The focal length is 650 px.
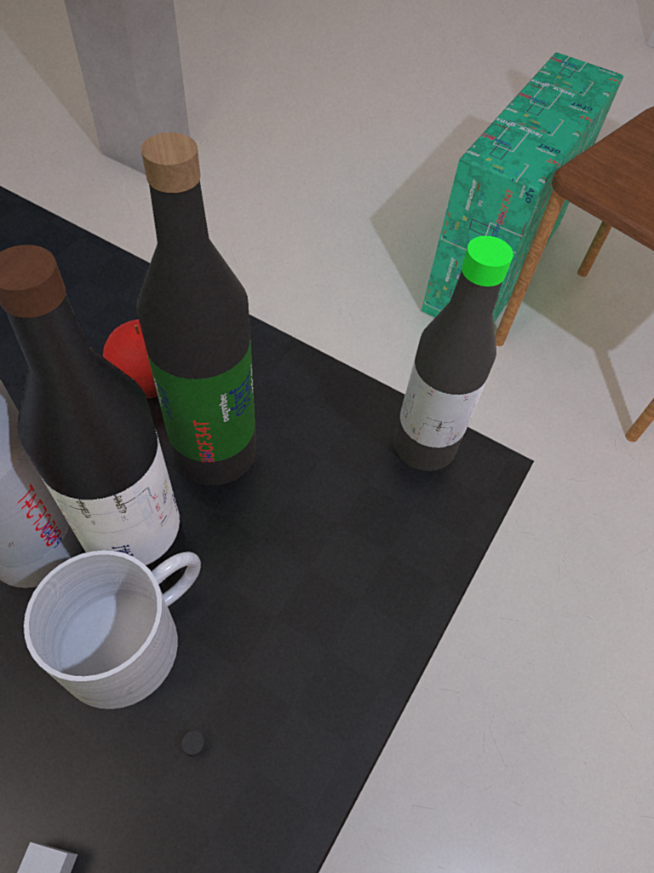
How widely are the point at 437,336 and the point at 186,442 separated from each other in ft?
0.708

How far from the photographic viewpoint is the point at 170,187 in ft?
1.166

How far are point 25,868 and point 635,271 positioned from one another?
1.880m

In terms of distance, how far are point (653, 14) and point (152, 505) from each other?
3246mm

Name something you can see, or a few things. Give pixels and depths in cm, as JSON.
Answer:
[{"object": "bottle", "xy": [195, 324], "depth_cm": 42.0}]

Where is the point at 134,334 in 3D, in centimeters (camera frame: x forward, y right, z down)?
(58.4, -17.2, -9.1)

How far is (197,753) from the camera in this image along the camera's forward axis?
45.1cm

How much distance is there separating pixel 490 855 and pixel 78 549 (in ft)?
2.830

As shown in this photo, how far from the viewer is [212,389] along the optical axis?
469 millimetres

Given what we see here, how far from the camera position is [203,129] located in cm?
204.8

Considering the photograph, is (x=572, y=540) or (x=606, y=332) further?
(x=606, y=332)

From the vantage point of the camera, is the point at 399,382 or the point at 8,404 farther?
the point at 399,382

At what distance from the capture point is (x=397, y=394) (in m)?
0.651

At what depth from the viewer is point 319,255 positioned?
1.753m

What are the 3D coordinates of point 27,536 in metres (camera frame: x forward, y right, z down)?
(0.461, -0.212, 0.071)

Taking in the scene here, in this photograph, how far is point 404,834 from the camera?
1018mm

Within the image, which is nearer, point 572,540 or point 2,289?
point 2,289

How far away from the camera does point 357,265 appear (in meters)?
1.740
